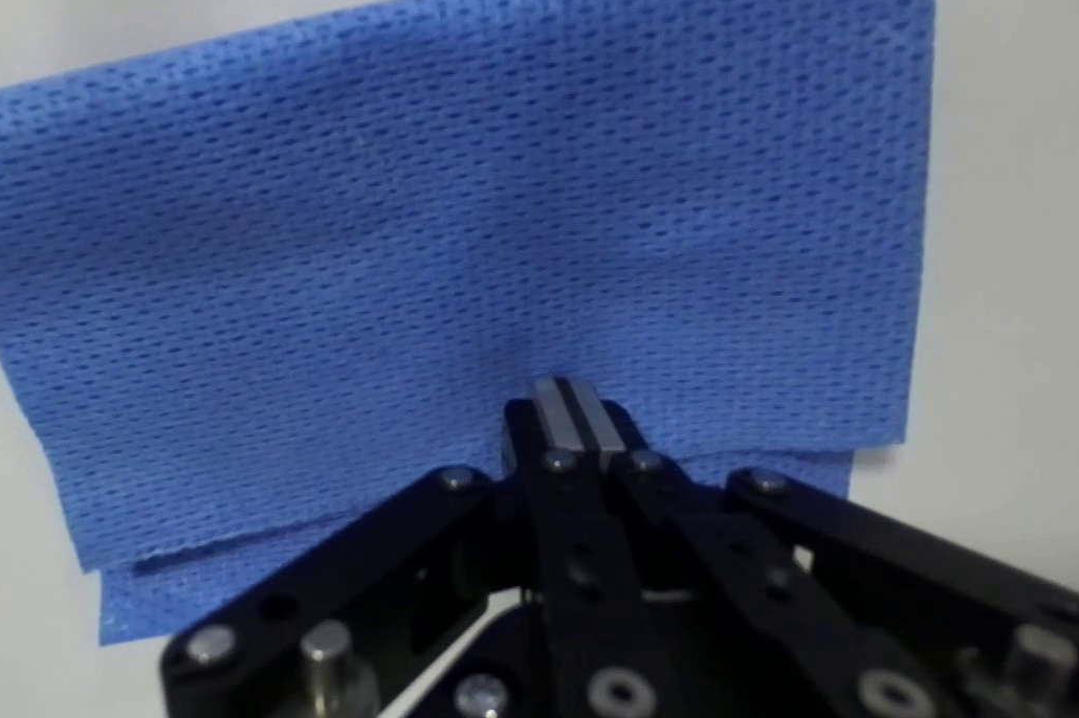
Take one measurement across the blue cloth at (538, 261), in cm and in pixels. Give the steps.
Actual size ~ 18.9 cm
Edges: (6, 372), (924, 181)
Size in the image = sqrt((924 - 6)**2 + (372 - 181)**2) = 938 px
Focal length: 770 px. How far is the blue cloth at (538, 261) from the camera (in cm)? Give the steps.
Depth = focal length * actual size / size in the image = 770 * 18.9 / 938 = 15.5 cm
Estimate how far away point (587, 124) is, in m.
0.141
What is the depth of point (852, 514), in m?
0.118
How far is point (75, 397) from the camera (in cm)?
16.5
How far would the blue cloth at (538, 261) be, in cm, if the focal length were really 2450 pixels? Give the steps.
Depth = focal length * actual size / size in the image = 2450 * 18.9 / 938 = 49.4 cm
